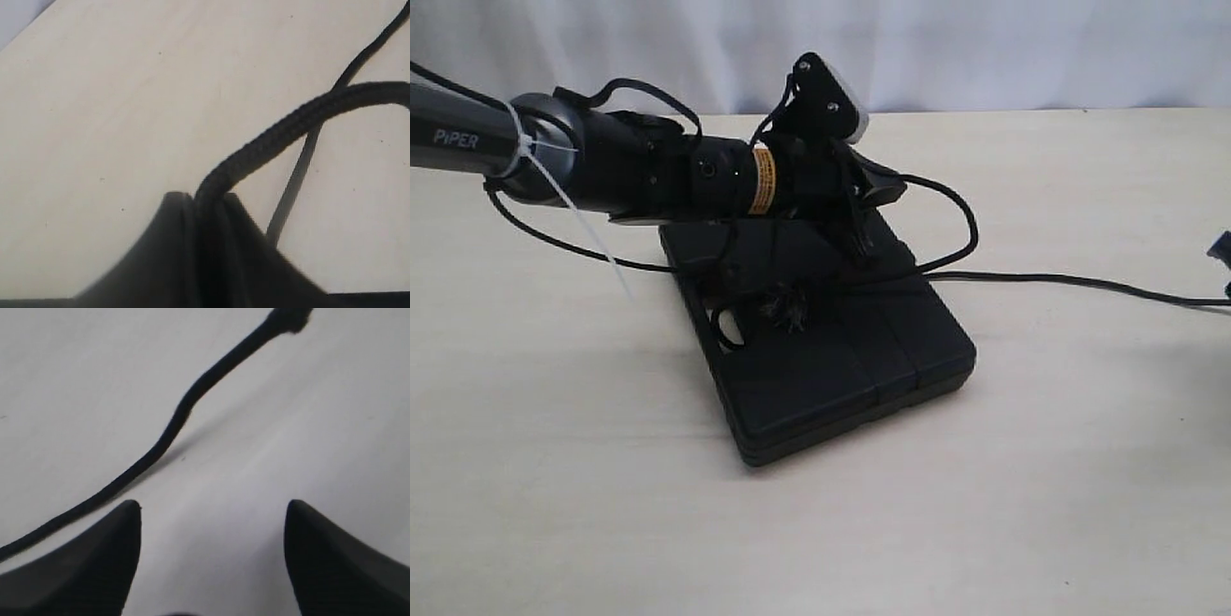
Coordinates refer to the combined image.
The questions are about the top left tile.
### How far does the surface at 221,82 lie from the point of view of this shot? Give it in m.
Around 0.359 meters.

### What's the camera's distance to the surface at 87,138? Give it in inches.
Somewhere near 13.4 inches.

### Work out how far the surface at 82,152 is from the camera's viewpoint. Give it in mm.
Looks like 333 millimeters.

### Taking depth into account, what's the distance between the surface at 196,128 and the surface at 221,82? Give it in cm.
Best guess: 5.2 centimeters.

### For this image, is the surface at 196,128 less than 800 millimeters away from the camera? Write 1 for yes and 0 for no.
1

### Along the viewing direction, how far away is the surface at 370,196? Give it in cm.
About 26.9 centimeters from the camera.

